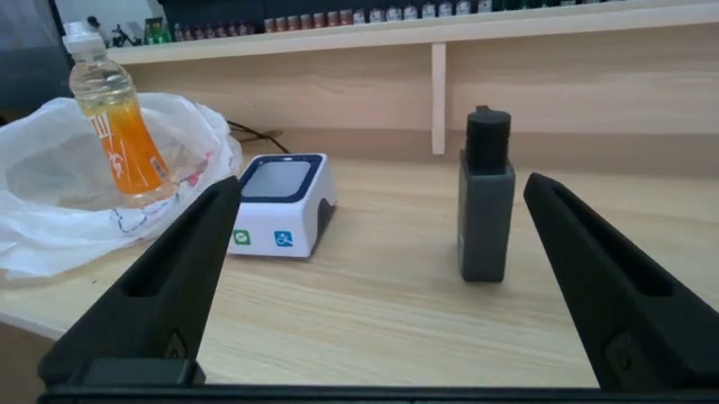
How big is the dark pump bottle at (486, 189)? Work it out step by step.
True size ~ 14.2 cm
Opposite edges: (484, 281), (489, 108)
Size in pixels = sqrt((489 - 484)**2 + (281 - 108)**2) = 173 px
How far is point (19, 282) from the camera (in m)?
0.389
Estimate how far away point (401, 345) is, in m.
0.271
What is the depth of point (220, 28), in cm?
202.2
